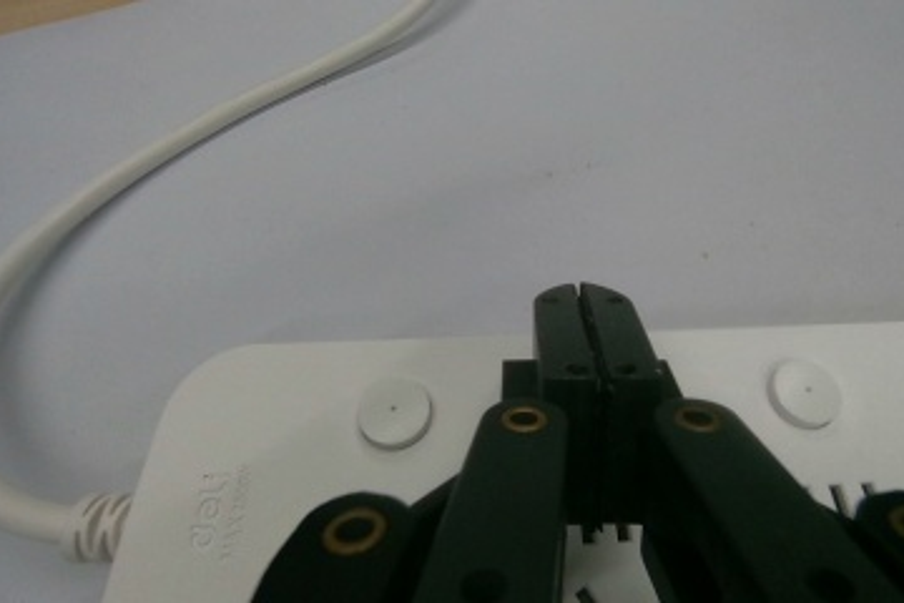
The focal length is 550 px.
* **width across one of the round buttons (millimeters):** 14
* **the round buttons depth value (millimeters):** 105
